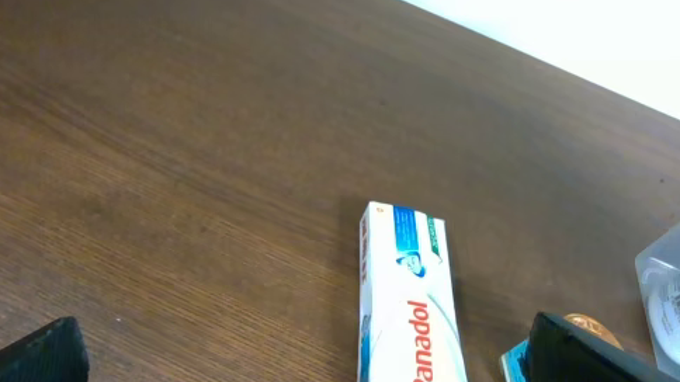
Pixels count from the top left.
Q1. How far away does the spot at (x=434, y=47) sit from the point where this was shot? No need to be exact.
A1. Approximately 51 cm.

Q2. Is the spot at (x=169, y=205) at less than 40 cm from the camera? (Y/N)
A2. Y

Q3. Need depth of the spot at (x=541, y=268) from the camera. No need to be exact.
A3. Depth: 33 cm.

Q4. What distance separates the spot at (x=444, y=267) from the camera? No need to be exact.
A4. It's about 27 cm away.

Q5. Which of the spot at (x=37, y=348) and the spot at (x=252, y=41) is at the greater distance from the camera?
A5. The farther one is the spot at (x=252, y=41).

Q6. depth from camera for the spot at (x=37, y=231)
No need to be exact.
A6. Roughly 23 cm from the viewpoint.

